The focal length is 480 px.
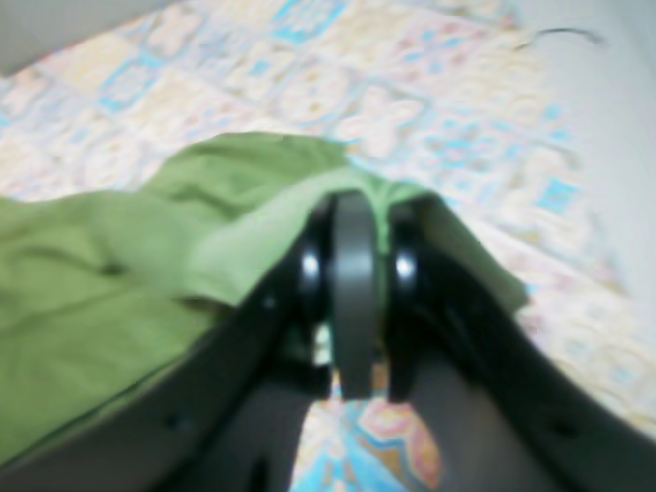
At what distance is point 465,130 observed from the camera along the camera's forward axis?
1.291 ft

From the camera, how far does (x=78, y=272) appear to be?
47.3 cm

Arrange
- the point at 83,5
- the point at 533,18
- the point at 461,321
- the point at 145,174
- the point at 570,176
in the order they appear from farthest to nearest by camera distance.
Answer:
the point at 83,5 > the point at 145,174 > the point at 533,18 > the point at 570,176 > the point at 461,321

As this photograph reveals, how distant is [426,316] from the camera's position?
0.086 m

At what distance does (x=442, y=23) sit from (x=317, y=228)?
42.7cm

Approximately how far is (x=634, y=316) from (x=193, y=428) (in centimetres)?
30.7

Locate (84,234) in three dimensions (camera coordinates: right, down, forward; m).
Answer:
(-0.232, -0.010, 0.485)

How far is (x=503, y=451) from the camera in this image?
59mm

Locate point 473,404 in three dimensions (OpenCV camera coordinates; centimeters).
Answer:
(2.1, 2.3, 6.8)

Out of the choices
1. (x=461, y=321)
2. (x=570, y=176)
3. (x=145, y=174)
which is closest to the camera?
(x=461, y=321)

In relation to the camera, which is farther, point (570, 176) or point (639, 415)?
point (570, 176)

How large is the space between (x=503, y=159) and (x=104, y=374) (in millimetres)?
369

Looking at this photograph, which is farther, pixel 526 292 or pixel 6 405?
pixel 6 405

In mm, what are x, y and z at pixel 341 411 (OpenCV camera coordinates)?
(10, 113, 330)

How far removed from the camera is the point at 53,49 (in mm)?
698

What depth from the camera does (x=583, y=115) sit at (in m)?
0.358

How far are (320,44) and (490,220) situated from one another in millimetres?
282

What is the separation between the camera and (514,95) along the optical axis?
1.280 ft

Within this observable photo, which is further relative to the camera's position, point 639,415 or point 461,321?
point 639,415

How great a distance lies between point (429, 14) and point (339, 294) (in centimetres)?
45.6

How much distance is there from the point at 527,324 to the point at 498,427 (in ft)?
0.890

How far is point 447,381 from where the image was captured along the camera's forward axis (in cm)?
7.9

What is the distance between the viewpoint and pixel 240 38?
567mm
